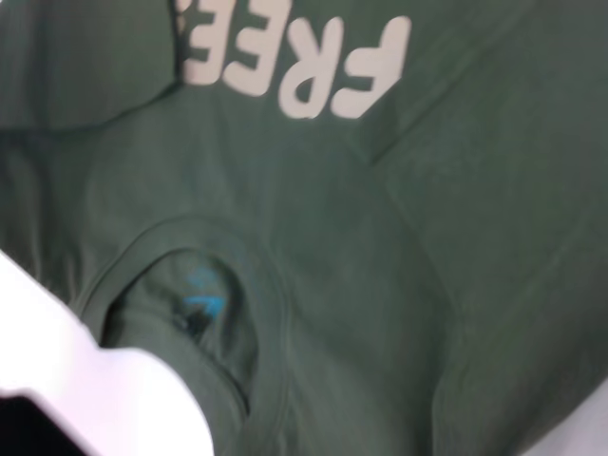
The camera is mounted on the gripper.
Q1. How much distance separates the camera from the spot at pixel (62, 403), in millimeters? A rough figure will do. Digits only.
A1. 401

